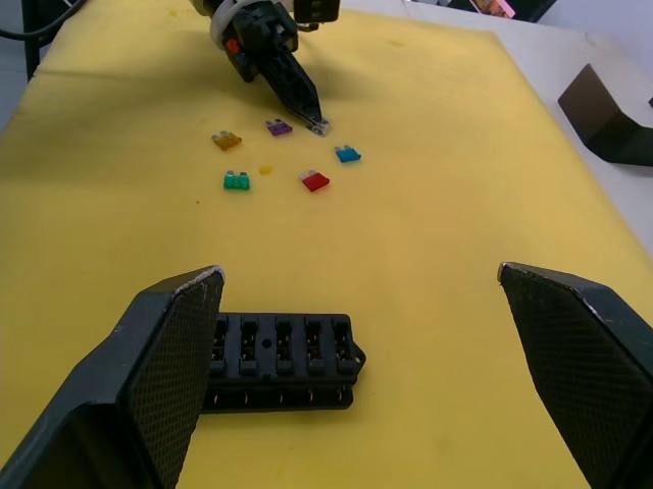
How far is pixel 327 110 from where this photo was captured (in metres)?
0.381

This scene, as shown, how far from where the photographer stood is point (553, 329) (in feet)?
0.267

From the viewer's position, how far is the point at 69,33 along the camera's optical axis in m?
0.373

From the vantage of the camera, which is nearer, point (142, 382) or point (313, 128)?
point (142, 382)

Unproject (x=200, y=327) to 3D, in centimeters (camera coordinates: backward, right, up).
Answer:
(-8.7, -2.8, -1.8)

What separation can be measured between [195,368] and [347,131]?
1.036 ft

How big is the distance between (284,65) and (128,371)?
1.085ft

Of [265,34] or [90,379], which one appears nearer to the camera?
[90,379]

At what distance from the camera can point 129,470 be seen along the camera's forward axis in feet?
0.202

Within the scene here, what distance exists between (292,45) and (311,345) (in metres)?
0.269

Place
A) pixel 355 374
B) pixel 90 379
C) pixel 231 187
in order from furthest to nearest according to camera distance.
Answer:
pixel 231 187
pixel 355 374
pixel 90 379

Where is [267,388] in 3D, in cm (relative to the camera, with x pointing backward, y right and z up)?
(-20.2, -3.0, -7.3)

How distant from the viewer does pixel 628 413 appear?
61mm

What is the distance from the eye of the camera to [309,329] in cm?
22.0

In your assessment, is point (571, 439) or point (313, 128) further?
point (313, 128)

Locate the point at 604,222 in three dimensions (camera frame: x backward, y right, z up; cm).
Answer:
(-37.7, 26.7, 2.1)

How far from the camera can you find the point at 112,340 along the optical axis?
0.210 feet

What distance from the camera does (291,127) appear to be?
1.145ft

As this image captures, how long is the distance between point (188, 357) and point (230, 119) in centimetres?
30.0

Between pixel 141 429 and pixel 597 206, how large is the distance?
0.449 meters

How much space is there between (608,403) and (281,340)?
0.546 ft

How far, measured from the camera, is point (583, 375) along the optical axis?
7.2 centimetres

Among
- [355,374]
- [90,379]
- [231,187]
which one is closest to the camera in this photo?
[90,379]
